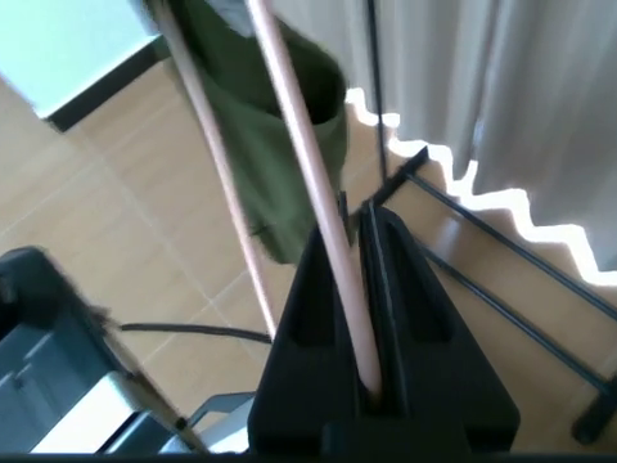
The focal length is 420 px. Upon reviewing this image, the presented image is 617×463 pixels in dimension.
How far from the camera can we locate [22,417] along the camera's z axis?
1.299 feet

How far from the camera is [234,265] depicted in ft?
4.10

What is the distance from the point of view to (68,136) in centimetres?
166.9

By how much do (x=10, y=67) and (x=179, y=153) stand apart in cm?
65.5

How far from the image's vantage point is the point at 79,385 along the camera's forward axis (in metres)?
0.40

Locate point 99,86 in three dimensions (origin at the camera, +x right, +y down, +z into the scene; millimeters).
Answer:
(-817, -568, 1683)

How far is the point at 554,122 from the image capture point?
79.9 centimetres

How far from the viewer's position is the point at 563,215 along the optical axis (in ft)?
3.20

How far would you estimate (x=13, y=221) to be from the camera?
156.2cm

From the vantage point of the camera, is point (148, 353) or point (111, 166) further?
point (111, 166)

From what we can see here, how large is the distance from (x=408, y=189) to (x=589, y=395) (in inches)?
25.73

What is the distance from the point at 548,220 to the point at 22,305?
42.16 inches

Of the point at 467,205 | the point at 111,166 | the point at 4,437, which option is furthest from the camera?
the point at 111,166

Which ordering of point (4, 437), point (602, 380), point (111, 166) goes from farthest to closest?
point (111, 166) > point (602, 380) > point (4, 437)

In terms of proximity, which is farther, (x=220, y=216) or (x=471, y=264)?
(x=220, y=216)

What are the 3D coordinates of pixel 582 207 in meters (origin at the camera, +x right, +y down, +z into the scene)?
(0.613, -0.053, 0.910)

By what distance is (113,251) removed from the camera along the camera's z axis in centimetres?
138.7

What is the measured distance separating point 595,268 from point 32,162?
191.5 cm

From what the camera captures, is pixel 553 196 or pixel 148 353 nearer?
pixel 553 196

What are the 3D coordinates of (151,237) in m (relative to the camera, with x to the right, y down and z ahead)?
(-0.501, 0.019, 1.370)

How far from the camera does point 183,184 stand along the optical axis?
1422 mm

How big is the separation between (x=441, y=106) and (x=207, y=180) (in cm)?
78.3

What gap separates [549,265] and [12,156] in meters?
1.94
